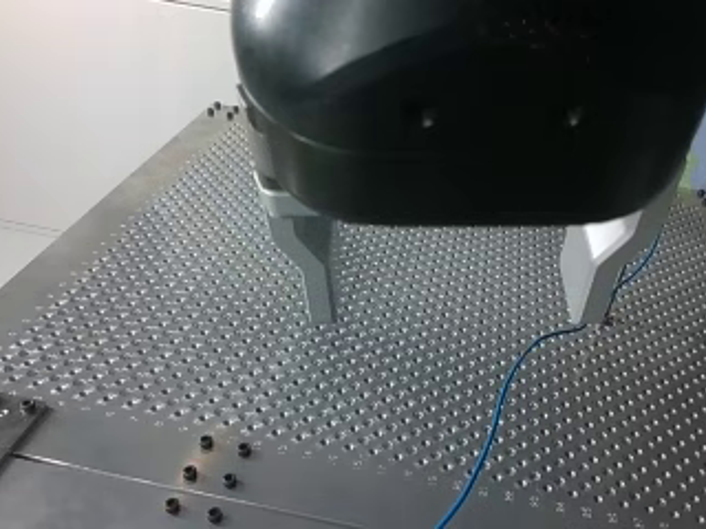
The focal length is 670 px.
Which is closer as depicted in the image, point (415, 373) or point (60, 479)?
point (60, 479)

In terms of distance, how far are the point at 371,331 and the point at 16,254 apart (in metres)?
1.576

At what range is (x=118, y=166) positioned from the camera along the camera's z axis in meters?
1.791

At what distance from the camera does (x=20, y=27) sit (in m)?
1.634

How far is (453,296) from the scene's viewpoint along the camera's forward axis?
72.1 centimetres

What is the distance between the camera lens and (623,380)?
2.059 feet

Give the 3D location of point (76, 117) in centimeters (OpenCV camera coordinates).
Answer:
(-68.5, -36.4, 174.2)

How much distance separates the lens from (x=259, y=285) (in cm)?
70.4

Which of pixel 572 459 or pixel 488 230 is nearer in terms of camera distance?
pixel 572 459

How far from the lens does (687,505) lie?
510mm

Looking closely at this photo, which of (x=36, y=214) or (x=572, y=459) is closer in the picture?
(x=572, y=459)

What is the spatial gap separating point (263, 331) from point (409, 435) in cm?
17.9

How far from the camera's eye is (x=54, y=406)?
54.4 centimetres

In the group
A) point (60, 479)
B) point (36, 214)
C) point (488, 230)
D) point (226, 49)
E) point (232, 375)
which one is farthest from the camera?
point (36, 214)

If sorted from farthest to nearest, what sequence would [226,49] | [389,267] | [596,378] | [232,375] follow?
[226,49] > [389,267] > [596,378] > [232,375]

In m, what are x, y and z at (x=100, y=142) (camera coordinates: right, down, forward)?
(-0.635, -0.308, 1.763)

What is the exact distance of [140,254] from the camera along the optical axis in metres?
0.733

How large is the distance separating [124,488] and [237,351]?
16.3cm

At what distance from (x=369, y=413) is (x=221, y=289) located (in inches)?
8.62

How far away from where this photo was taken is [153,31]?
1.559 m

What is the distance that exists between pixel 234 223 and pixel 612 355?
0.448m

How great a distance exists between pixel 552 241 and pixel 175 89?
3.605 ft

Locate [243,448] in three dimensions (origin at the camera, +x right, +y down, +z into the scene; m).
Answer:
(-0.084, 0.143, 0.523)
